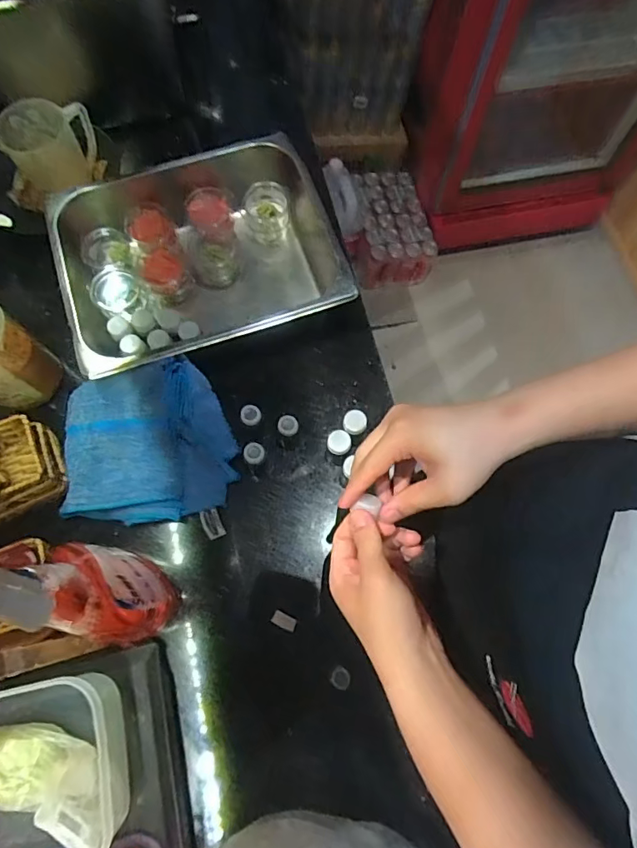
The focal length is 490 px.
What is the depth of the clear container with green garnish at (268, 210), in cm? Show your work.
Edges: (267, 181), (267, 246)
True size ≈ 8.9 cm
Apparent size = 246 − 181 = 65 px
Depth = focal length × true size ÷ apparent size = 490 × 8.9 ÷ 65 = 67.1 cm
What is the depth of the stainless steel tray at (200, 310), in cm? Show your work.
Edges: (61, 297), (328, 215)
True size ≈ 35.7 cm
Apparent size = √((328 − 61)² + (297 − 215)²) = 279 px
Depth = focal length × true size ÷ apparent size = 490 × 35.7 ÷ 279 = 62.7 cm
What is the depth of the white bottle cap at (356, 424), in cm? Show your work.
Edges: (355, 409), (355, 435)
True size ≈ 3.0 cm
Apparent size = 435 − 409 = 26 px
Depth = focal length × true size ÷ apparent size = 490 × 3.0 ÷ 26 = 56.5 cm
